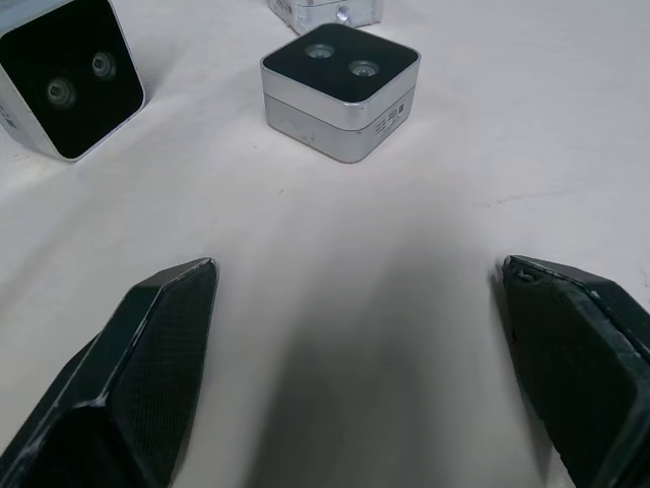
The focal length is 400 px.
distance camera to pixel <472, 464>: 7.8 cm
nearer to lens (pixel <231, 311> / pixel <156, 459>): pixel <156, 459>
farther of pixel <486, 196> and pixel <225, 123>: pixel <225, 123>
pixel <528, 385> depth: 8.2 cm
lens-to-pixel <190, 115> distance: 14.7 cm
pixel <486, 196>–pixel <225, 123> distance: 9.2 cm
